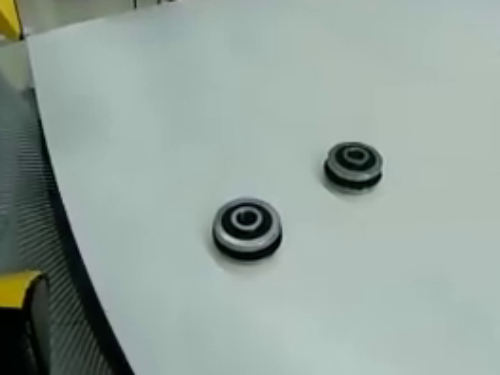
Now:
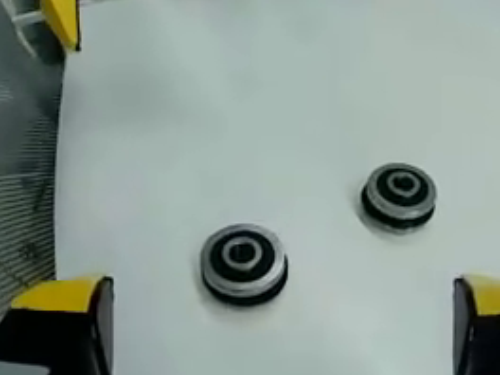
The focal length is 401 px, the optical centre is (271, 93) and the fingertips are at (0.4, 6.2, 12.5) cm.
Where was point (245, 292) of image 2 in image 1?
[252, 247]
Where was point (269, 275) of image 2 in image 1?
[270, 233]
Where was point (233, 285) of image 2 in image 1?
[243, 242]
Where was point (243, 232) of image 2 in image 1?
[245, 203]
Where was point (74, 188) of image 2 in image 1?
[79, 189]
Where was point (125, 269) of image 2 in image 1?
[140, 244]
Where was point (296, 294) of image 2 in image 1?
[290, 248]
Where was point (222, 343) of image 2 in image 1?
[238, 296]
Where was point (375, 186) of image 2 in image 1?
[334, 159]
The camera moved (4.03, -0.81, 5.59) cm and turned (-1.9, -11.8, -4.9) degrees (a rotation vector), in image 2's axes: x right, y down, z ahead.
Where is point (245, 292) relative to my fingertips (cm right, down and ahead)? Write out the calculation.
In image 1: (252, 247)
Lens distortion: significant, but it mostly cancels in the depth
Corrected for the turn = (252, 247) rotated by (1.9, 11.8, 4.9) degrees = (322, 234)
Parallax in x = 322 - 245 = 77 px
Pixels from centre = 322 - 271 = 51 px
Depth = (focal length * move right - pixels from centre * move ahead) / parallax = (401 * 4.03 - 51 * 5.59) / 77 = (1616.03 - 285.09) / 77 = 1330.94 / 77 = 17.3 cm
Right of the camera ~ -1.3 cm
Down from the camera ~ 9.4 cm
Offset = (right, down, depth) - fingertips = (-1.3, 9.4, 17.3) - (0.4, 6.2, 12.5) = (-1.7, 3.2, 4.8) cm
Between the fingers? no
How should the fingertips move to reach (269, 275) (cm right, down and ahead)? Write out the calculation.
In image 1: (270, 233)
Lens distortion: significant, but it mostly cancels in the depth
Corrected for the turn = (270, 233) rotated by (1.9, 11.8, 4.9) degrees = (342, 224)
Parallax in x = 342 - 269 = 73 px
Pixels from centre = 342 - 271 = 71 px
Depth = (focal length * move right - pixels from centre * move ahead) / parallax = (401 * 4.03 - 71 * 5.59) / 73 = (1616.03 - 396.89) / 73 = 1219.14 / 73 = 16.7 cm
Right of the camera ~ -0.1 cm
Down from the camera ~ 8.2 cm
Offset = (right, down, depth) - fingertips = (-0.1, 8.2, 16.7) - (0.4, 6.2, 12.5) = (-0.5, 2.0, 4.2) cm
Between the fingers? no
